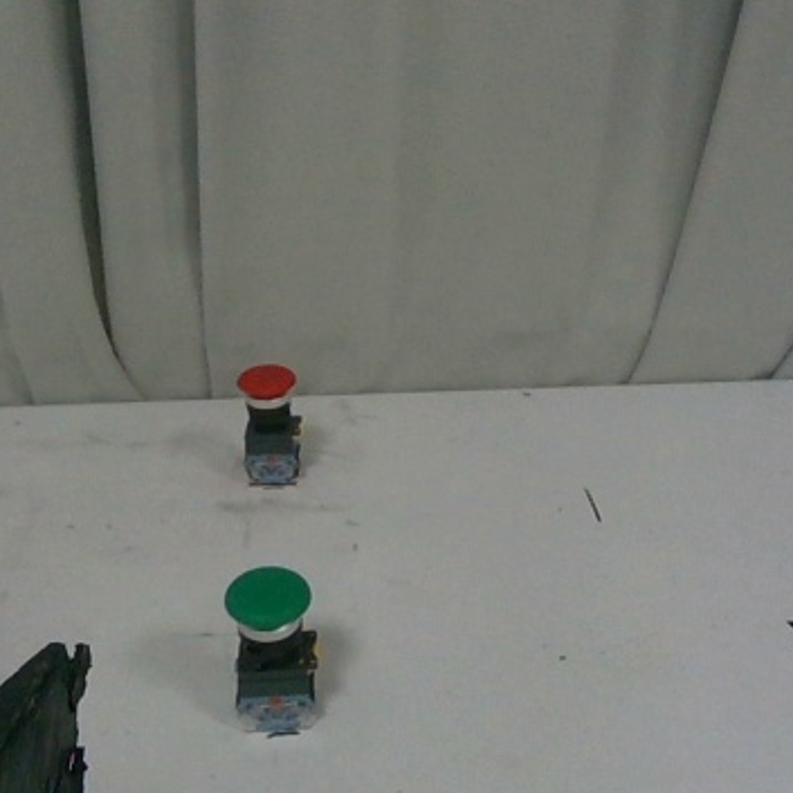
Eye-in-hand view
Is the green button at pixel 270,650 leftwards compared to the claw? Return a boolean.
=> true
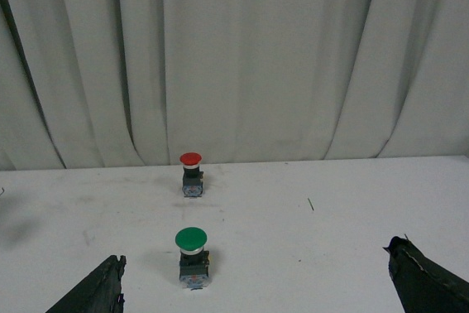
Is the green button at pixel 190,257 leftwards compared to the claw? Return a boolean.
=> true
